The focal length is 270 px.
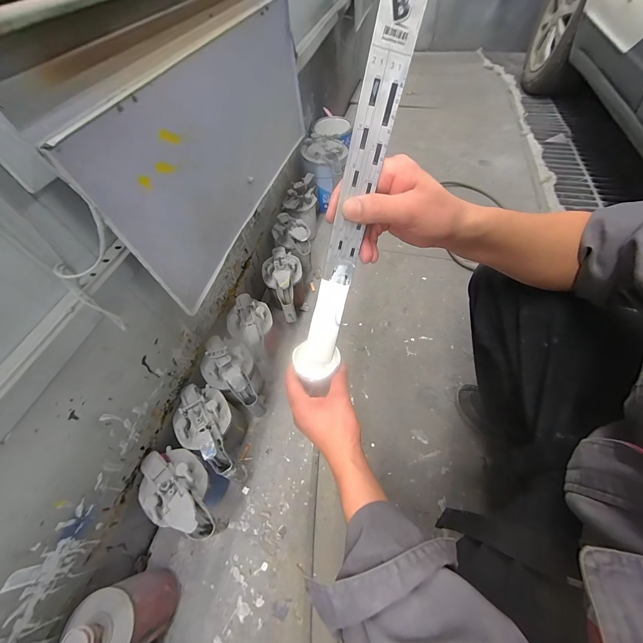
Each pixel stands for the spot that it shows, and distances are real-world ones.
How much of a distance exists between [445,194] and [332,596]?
359mm

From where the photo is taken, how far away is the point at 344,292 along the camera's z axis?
0.308 m

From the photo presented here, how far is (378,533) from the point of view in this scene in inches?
9.98

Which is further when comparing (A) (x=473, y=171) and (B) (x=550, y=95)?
(B) (x=550, y=95)

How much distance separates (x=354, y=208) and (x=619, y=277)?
0.297 metres

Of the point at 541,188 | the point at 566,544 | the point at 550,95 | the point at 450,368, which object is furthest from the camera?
the point at 550,95

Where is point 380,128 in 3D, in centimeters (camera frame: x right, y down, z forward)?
(4.9, -16.0, 22.8)

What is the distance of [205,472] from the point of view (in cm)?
51.4

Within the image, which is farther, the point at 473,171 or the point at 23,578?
the point at 473,171

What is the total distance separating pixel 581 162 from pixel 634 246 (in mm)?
1491

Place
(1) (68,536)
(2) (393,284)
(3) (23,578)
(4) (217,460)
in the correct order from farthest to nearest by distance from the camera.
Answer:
(2) (393,284)
(4) (217,460)
(1) (68,536)
(3) (23,578)

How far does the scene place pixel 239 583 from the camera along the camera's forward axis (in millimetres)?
524

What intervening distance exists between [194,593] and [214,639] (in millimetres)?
77

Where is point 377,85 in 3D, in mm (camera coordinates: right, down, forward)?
(44, -183, 212)

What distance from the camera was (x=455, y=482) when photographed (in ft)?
1.948

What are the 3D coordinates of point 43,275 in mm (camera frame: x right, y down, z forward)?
(-304, -50, 300)

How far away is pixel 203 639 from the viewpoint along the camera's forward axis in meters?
0.485

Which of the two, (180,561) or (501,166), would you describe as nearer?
(180,561)

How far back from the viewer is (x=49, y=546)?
36.7cm

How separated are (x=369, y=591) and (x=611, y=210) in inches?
17.54

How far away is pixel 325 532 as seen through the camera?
0.558m

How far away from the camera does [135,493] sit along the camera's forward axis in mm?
499

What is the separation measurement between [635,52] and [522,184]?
0.431 meters
